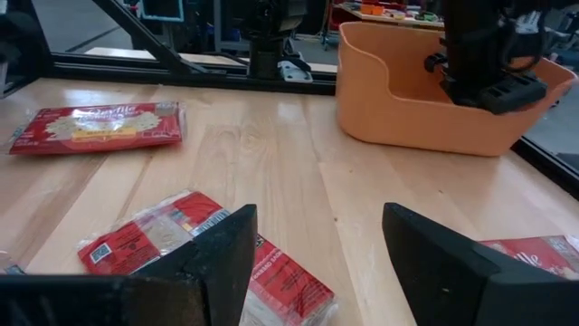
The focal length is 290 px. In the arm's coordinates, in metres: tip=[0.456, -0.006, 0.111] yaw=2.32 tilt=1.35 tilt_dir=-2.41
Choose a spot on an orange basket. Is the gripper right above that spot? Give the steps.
Orange basket: at (399, 111)
Where the gripper would land: below the picture
Gap right in the picture ≈ 0.128 m
Gap up in the picture ≈ 0.258 m
Picture right, in the arm's axes = (cos(yaw), sin(yaw)) = (cos(2.32), sin(2.32)) = (-0.681, 0.732)
Picture up, in the arm's axes = (-sin(yaw), cos(yaw)) = (-0.732, -0.681)
Move = gap right · picture right + gap up · picture up = 0.128 · (-0.681, 0.732) + 0.258 · (-0.732, -0.681) = (-0.276, -0.082) m
Goal = tip + move = (0.456, -0.006) + (-0.276, -0.082) = (0.180, -0.088) m
Length of the move = √((-0.276)² + (-0.082)²) = 0.288 m
Lined up (within 0.02 m)? 0.288 ≥ 0.02, so no
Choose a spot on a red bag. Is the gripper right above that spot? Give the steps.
Red bag: at (65, 130)
Where the gripper would land: below the picture
Gap right in the picture ≈ -0.246 m
Gap up in the picture ≈ 0.196 m
Picture right, in the arm's axes = (cos(yaw), sin(yaw)) = (cos(2.32), sin(2.32)) = (-0.681, 0.732)
Picture up, in the arm's axes = (-sin(yaw), cos(yaw)) = (-0.732, -0.681)
Move = gap right · picture right + gap up · picture up = -0.246 · (-0.681, 0.732) + 0.196 · (-0.732, -0.681) = (0.024, -0.314) m
Goal = tip + move = (0.456, -0.006) + (0.024, -0.314) = (0.480, -0.320) m
Length of the move = √(0.024² + (-0.314)²) = 0.315 m
Lined up (within 0.02 m)? 0.315 ≥ 0.02, so no
